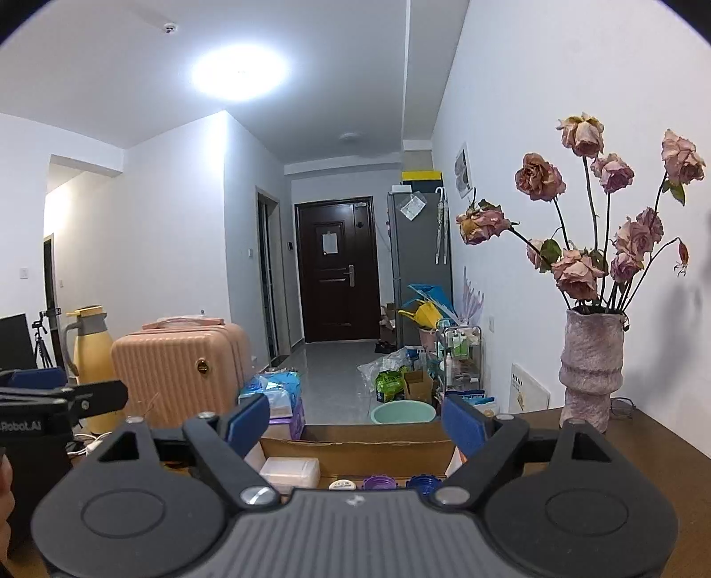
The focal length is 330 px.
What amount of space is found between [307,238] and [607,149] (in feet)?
14.54

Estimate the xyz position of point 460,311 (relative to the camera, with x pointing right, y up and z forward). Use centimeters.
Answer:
(84.7, 8.0, 266.8)

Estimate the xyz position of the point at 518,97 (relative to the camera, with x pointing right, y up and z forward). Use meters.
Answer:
(0.643, 0.898, 0.989)

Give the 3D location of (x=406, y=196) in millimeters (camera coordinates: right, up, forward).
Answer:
(448, 1162, 2914)

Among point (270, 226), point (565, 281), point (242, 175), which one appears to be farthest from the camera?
point (270, 226)

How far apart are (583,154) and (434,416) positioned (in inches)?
70.88

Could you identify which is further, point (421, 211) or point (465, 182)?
point (421, 211)

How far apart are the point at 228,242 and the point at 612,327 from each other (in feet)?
9.38

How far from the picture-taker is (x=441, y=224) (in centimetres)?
290.1

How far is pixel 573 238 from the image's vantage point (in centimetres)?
83.9

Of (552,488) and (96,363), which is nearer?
(552,488)

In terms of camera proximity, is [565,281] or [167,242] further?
[167,242]

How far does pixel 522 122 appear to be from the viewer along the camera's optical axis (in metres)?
1.02

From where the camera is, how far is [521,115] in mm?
1014

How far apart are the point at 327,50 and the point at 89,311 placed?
7.520 ft

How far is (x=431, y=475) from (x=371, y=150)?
4.39 m

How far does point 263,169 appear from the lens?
3515mm

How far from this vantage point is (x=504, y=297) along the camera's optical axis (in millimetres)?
1582

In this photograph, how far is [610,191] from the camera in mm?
334

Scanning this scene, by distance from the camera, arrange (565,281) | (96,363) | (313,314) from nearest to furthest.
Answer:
1. (565,281)
2. (96,363)
3. (313,314)

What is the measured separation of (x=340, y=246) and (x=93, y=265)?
3.34m

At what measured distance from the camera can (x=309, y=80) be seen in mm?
2194

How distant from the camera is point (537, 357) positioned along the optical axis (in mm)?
1191
